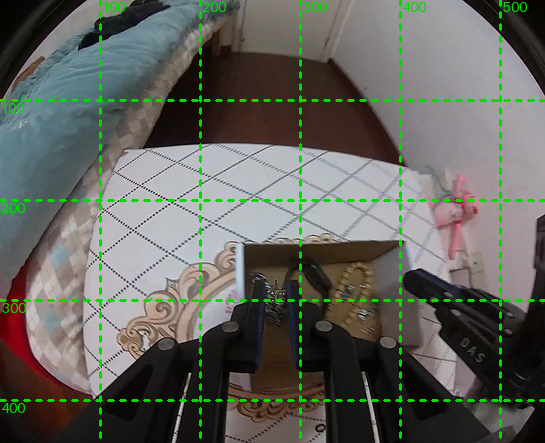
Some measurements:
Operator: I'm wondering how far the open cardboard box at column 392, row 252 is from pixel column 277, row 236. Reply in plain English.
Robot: In the real scene, pixel column 277, row 236 and the open cardboard box at column 392, row 252 are separated by 0.137 m, point to point.
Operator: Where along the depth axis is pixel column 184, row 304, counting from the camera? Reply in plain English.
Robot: The range from the camera to pixel column 184, row 304 is 0.197 m.
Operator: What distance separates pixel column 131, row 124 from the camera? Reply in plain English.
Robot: Pixel column 131, row 124 has a depth from the camera of 0.288 m.
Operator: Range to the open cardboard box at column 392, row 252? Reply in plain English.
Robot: The open cardboard box at column 392, row 252 has a depth from the camera of 0.213 m.
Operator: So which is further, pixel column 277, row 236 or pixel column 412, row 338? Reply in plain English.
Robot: Of pixel column 277, row 236 and pixel column 412, row 338, the more distant from the viewpoint is pixel column 277, row 236.
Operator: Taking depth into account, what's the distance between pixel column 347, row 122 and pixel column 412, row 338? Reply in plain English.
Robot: Measured in 3D, the distance from pixel column 347, row 122 to pixel column 412, row 338 is 1.257 m.
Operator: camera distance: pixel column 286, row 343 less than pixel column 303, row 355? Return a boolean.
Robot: False
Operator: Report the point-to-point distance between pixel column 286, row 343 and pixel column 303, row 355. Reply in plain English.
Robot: The vector from pixel column 286, row 343 to pixel column 303, row 355 has a length of 0.151 m.
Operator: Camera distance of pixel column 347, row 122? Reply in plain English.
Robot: In camera coordinates, pixel column 347, row 122 has a depth of 1.098 m.
